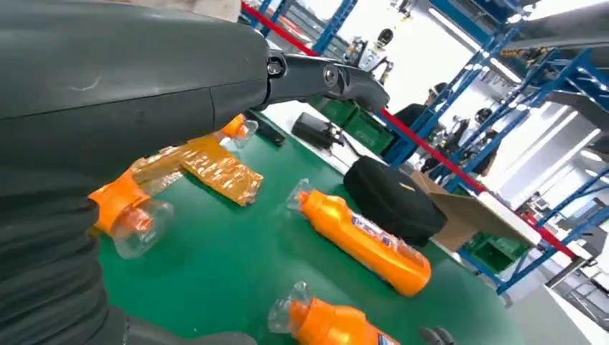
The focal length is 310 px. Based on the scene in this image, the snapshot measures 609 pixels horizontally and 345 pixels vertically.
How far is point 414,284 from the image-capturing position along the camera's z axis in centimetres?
54.3

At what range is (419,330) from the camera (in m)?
0.483

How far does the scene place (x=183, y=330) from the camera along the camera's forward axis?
0.951 feet

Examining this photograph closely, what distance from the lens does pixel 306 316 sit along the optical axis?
32.5 cm

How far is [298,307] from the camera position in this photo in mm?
329

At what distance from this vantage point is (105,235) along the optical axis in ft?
1.055

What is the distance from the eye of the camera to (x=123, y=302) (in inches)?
10.98

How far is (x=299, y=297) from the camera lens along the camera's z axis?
1.120 ft

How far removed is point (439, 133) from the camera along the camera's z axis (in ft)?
14.186
